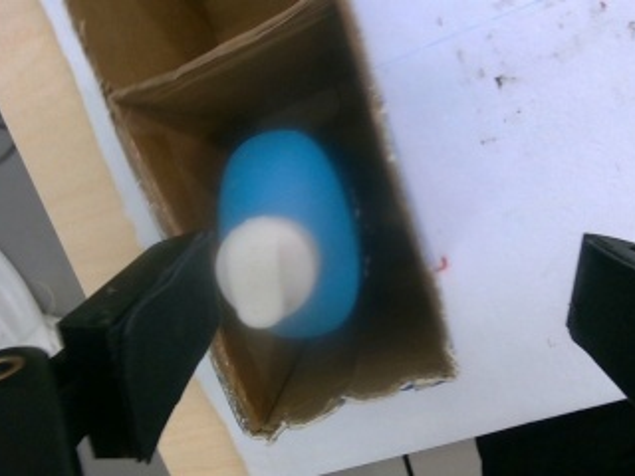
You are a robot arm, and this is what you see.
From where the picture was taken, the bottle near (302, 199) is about 164 millimetres away.
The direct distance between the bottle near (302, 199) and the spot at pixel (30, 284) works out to 1316 millimetres.
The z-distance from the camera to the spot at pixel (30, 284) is 1224 millimetres.
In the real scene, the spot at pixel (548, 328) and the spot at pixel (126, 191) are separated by 355 millimetres, point to point.
